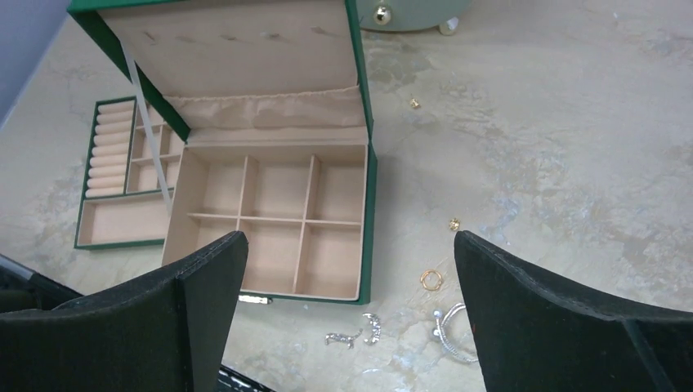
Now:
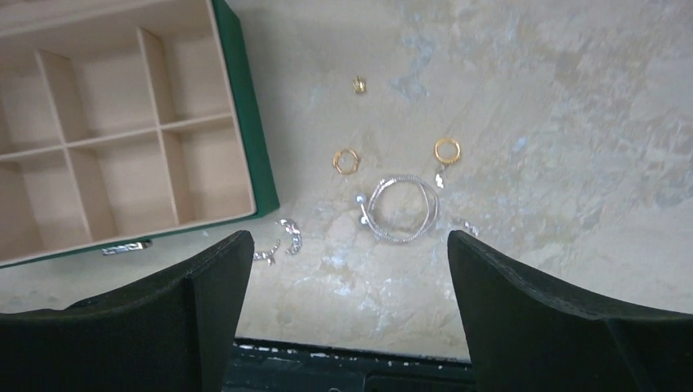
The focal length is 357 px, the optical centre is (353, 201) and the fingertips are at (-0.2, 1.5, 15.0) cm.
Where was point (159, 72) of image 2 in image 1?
[314, 183]
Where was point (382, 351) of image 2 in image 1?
out of view
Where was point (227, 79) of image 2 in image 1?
[365, 201]
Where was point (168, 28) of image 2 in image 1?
[330, 158]
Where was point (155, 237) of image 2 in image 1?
[275, 297]
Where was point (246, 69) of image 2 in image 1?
[374, 194]
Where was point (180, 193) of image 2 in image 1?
[301, 271]
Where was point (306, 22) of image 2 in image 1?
[423, 172]
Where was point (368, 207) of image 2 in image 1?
[442, 322]
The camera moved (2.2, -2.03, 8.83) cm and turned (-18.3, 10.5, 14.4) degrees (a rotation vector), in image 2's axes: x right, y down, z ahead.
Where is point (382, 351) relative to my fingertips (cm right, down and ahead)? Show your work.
Same point in image 1: out of view, so can't triangulate
Depth ≈ 33.7 cm
Right of the camera = (x - centre x) × depth / focal length = (382 - 353) × 33.7 / 357 = 2.7 cm
Down from the camera = (y - centre y) × depth / focal length = (351 - 201) × 33.7 / 357 = 14.2 cm
From the fingertips = (right, down, depth) - fingertips = (2.7, 14.2, 33.7) - (-0.2, 1.5, 15.0) = (2.9, 12.7, 18.7) cm
Would the fingertips close on that exact spot? no
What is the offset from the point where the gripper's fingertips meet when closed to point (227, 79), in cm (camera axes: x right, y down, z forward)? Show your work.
Same point in image 1: (365, 201)
Lens distortion: small
With the camera's turn undone = (365, 201) rotated by (18.3, -10.5, -14.4) degrees = (283, 89)
Disparity in x = 283 - 227 = 56 px
Pixels from centre = 283 - 353 = -70 px
Depth = (focal length × move right - pixels from centre × move ahead) / disparity = (357 × 2.2 - (-70) × 8.83) / 56 = (785.4 - (-618.1)) / 56 = 1403.5 / 56 = 25.1 cm
Right of the camera ≈ -8.9 cm
Down from the camera ≈ -8.7 cm
From the fingertips = (right, down, depth) - fingertips = (-8.9, -8.7, 25.1) - (-0.2, 1.5, 15.0) = (-8.7, -10.2, 10.1) cm
Would the fingertips close on that exact spot? no
